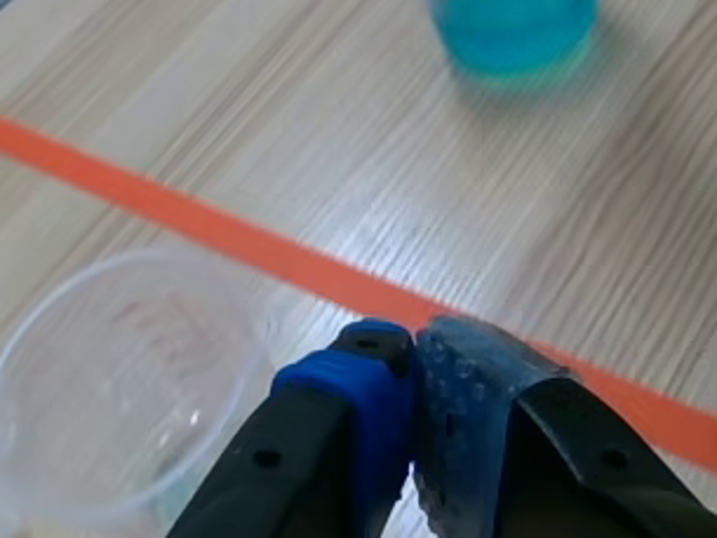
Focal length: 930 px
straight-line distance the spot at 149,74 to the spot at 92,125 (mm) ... 43
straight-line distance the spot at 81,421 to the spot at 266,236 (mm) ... 123
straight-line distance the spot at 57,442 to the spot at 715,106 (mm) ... 300
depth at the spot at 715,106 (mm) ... 398
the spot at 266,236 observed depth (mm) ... 414
